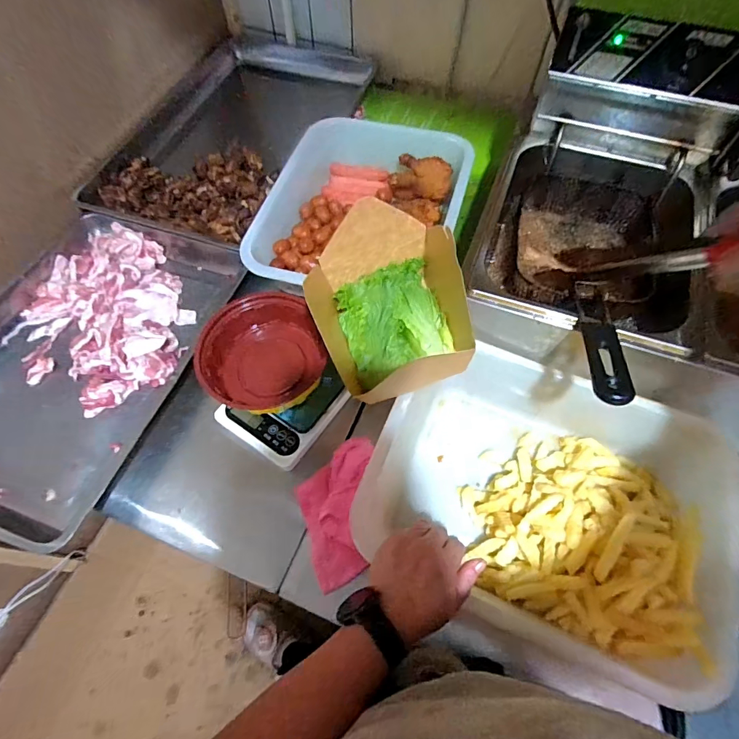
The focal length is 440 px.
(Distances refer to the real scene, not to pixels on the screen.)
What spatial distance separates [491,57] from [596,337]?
0.73 m

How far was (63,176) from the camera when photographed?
771 mm

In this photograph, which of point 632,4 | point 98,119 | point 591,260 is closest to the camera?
point 591,260

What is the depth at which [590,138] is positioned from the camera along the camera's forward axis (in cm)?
64.3

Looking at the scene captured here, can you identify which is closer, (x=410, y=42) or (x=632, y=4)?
(x=632, y=4)

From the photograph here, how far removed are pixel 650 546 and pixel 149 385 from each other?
657 mm

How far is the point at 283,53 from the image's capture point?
3.337ft

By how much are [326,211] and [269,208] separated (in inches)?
3.86

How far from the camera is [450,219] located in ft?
2.26

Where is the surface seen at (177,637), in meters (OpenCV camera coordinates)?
(-0.539, 0.753, 1.228)

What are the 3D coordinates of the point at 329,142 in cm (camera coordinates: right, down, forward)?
(-7.0, -39.5, 76.3)

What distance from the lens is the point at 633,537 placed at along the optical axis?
1.589 feet

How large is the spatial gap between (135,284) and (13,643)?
957 millimetres

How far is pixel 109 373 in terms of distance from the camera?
24.76 inches

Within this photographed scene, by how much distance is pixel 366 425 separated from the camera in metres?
0.61

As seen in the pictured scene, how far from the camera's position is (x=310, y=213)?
76.3 centimetres

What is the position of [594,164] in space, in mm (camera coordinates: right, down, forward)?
(337, -307, 655)

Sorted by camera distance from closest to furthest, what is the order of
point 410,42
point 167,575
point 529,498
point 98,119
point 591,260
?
1. point 529,498
2. point 591,260
3. point 98,119
4. point 410,42
5. point 167,575

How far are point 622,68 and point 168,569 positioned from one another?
1.53 metres

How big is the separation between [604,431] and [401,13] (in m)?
0.92

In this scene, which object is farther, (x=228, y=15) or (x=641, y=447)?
(x=228, y=15)

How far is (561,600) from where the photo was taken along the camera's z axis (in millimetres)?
449

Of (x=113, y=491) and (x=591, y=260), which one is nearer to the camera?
(x=113, y=491)
